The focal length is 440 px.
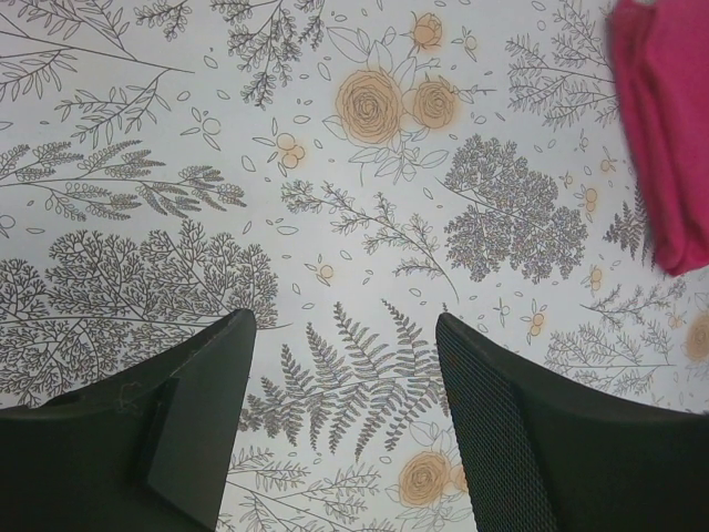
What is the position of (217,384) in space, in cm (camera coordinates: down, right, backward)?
(2.9, -3.3, -11.1)

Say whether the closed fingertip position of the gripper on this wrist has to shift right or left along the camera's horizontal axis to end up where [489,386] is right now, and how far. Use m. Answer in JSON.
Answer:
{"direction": "right", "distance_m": 0.032}

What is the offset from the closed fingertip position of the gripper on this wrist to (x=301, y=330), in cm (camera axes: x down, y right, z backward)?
(1.5, -2.3, -9.1)

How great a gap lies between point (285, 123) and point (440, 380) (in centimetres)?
18.2

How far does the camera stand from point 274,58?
0.21m

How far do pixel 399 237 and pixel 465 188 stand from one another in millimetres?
54

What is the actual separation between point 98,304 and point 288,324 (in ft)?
0.30

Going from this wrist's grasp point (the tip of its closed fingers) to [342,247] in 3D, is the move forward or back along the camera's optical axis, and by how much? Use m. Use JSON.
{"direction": "forward", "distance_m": 0.092}

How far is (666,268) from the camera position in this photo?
0.34 meters

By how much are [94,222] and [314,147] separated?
11.1 centimetres

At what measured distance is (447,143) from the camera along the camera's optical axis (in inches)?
10.08

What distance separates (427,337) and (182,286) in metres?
0.15

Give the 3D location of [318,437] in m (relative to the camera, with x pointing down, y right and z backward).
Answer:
(0.098, -0.016, -0.254)

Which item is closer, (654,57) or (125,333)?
(125,333)

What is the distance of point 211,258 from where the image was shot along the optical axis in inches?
8.54

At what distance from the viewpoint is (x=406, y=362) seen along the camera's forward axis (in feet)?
0.88

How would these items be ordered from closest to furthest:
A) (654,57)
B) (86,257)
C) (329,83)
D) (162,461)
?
(162,461) → (86,257) → (329,83) → (654,57)

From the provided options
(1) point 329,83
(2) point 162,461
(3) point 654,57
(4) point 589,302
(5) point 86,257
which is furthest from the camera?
(4) point 589,302

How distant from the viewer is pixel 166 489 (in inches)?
3.19

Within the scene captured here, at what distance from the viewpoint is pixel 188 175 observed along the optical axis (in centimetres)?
20.7

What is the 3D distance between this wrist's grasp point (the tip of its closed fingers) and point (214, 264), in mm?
96

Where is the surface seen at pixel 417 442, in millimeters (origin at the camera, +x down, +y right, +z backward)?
(112, 46, -281)

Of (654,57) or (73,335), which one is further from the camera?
(654,57)

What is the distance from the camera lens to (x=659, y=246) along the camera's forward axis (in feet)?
1.09

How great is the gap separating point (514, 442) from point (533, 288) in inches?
9.48

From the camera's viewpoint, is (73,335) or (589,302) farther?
(589,302)

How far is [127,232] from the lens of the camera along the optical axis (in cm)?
20.1
